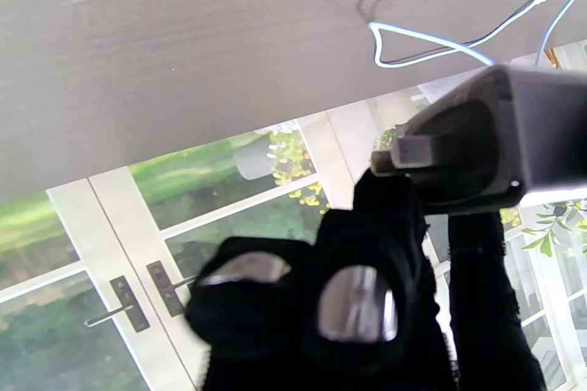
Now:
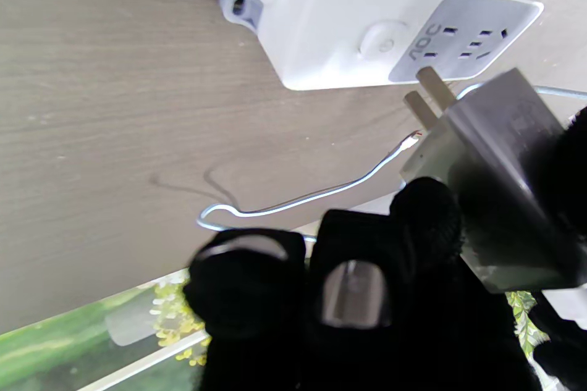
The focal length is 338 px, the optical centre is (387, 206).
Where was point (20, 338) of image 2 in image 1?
[173, 161]
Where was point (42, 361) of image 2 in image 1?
[191, 182]
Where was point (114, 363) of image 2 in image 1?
[243, 192]
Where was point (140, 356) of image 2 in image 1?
[262, 190]
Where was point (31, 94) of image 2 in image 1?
out of view
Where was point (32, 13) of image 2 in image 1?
out of view
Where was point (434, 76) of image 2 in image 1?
out of view
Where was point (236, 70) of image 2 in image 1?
out of view
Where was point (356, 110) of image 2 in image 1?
out of view
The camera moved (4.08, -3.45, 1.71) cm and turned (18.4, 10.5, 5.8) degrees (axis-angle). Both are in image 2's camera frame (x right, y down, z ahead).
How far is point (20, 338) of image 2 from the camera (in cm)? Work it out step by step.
Same point in image 1: (173, 161)
Lens distortion: too large to triangulate
Estimated depth ≈ 34.3 cm
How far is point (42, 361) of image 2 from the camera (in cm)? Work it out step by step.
Same point in image 1: (191, 182)
Lens distortion: too large to triangulate
Estimated depth ≈ 34.9 cm
